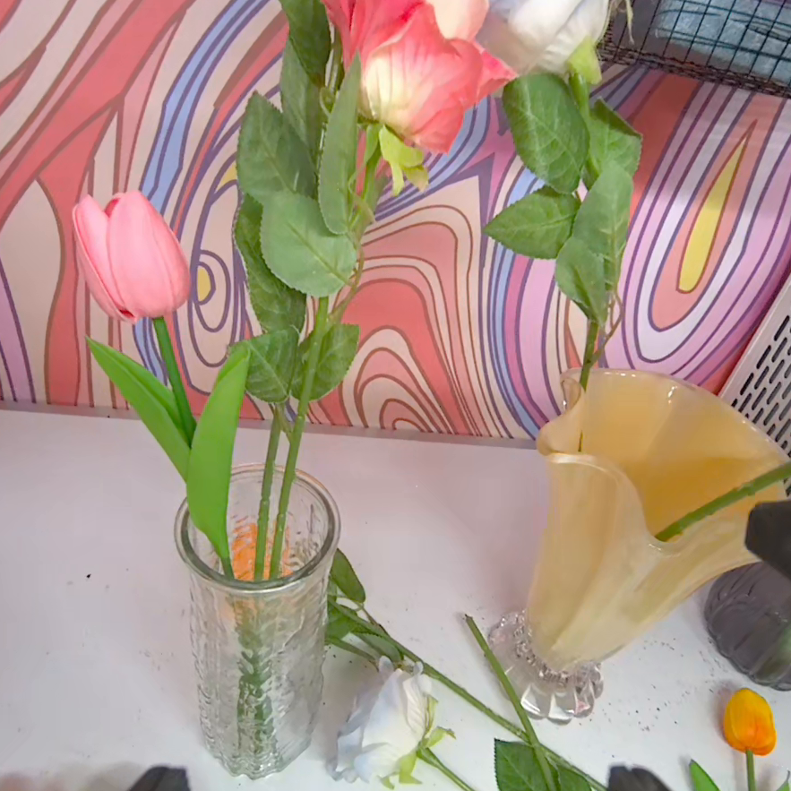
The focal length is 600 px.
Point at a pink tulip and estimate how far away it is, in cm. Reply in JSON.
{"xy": [130, 256], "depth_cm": 21.2}
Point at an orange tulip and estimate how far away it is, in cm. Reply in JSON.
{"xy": [747, 718], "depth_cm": 44.8}
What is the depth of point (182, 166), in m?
0.508
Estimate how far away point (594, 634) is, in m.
0.386
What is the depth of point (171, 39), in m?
0.452
